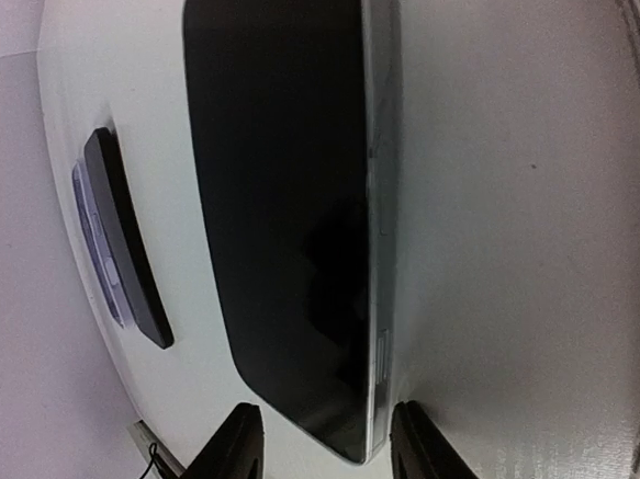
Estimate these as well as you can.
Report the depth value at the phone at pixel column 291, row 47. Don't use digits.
Three inches

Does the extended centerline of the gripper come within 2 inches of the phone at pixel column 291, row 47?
No

